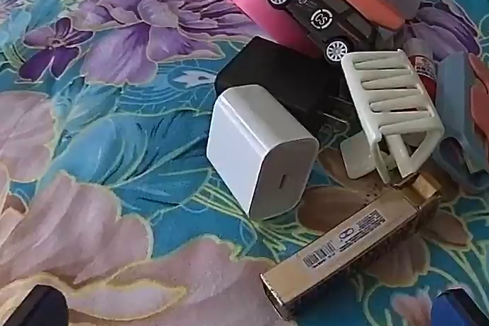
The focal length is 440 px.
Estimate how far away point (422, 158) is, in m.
0.162
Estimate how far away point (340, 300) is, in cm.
15.9
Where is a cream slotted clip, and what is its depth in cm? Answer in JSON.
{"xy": [397, 113], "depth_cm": 15.9}
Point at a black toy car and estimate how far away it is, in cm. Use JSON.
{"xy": [330, 20], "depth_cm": 19.4}
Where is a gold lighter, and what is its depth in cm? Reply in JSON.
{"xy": [401, 210], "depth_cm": 16.0}
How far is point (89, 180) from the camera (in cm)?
21.6
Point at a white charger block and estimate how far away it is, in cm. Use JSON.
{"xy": [259, 149], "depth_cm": 16.3}
